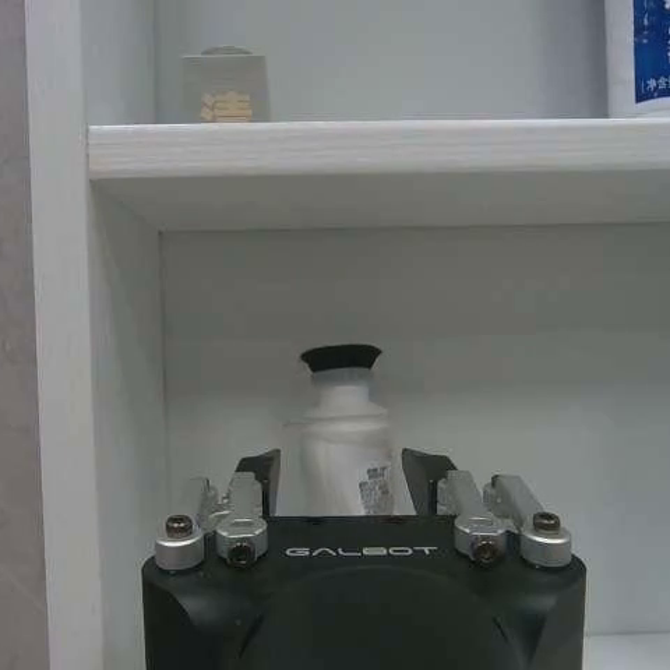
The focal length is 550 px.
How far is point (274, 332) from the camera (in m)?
0.262
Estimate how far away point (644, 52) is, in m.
0.219
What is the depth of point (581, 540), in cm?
26.3
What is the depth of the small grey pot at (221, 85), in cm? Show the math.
Real span ≈ 3.2 cm
Opposite edges: (183, 85), (267, 85)
Span in pixels = 267 − 183 = 84 px
Depth = focal length × real span / span in pixels = 550 × 3.2 / 84 = 21.0 cm
